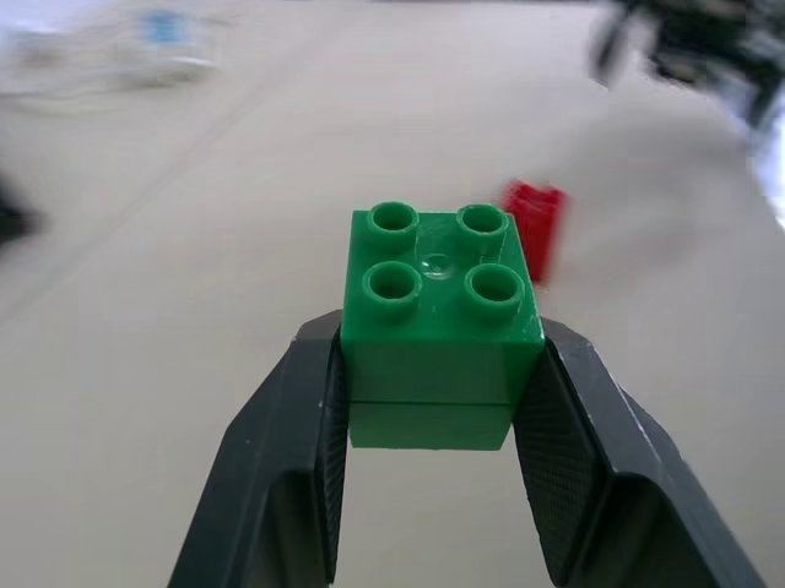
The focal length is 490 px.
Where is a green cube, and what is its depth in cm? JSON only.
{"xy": [443, 330], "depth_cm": 7.8}
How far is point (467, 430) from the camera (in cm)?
9.4
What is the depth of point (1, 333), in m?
0.248
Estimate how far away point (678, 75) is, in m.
0.310
